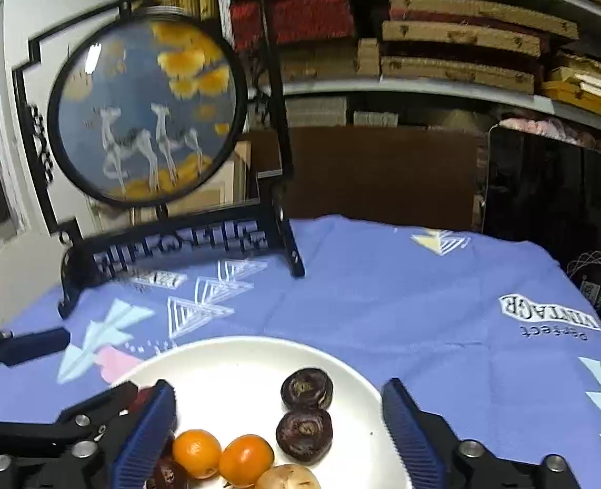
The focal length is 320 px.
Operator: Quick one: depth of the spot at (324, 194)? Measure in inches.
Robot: 47.0 in
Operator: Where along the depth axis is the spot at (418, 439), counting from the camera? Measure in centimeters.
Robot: 7.6 cm
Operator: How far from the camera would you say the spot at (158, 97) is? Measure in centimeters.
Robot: 39.2 cm
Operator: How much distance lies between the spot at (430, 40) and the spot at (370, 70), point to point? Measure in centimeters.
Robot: 23.8 cm
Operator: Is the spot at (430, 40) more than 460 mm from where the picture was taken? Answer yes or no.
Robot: Yes
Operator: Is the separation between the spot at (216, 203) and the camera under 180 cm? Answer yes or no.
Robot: Yes
